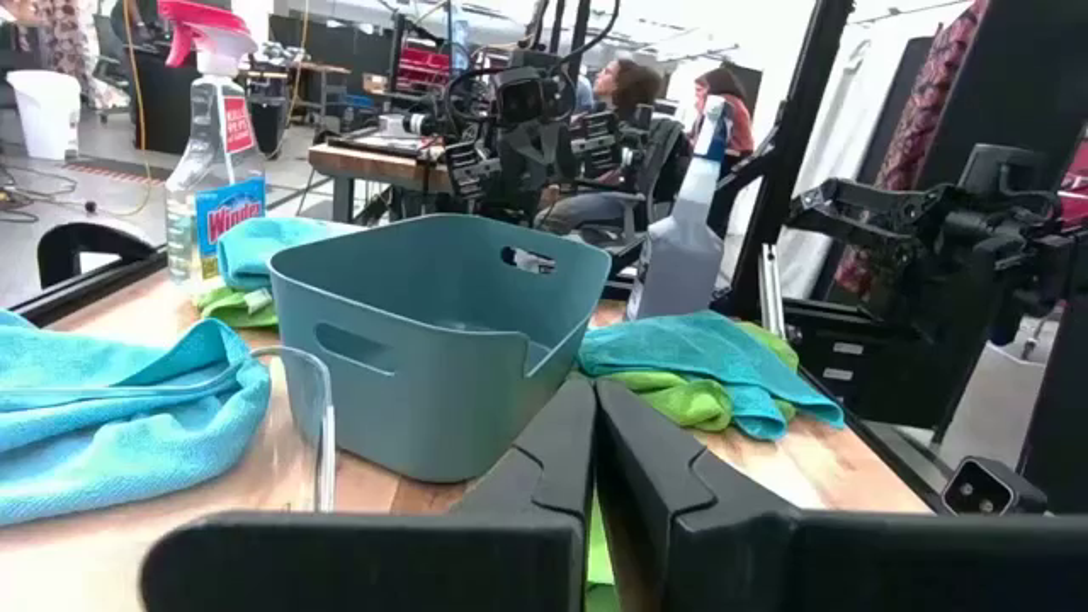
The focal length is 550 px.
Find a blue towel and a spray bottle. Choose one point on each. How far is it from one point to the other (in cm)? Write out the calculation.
Blue towel: pixel (697, 345), depth ≈ 55.3 cm
Spray bottle: pixel (216, 179), depth ≈ 54.4 cm
Gap across the image ≈ 50.9 cm
Depth gap = 55.3 − 54.4 = 0.9 cm
Straight-line distance = √(gap across the image² + depth gap²) = √(50.9² + 0.9²) = 50.9 cm
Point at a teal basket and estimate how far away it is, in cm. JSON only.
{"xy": [454, 308], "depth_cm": 62.2}
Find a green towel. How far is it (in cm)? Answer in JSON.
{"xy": [243, 308], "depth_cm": 51.3}
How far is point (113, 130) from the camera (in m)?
4.718
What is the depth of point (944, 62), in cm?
246.4
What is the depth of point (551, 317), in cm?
59.3
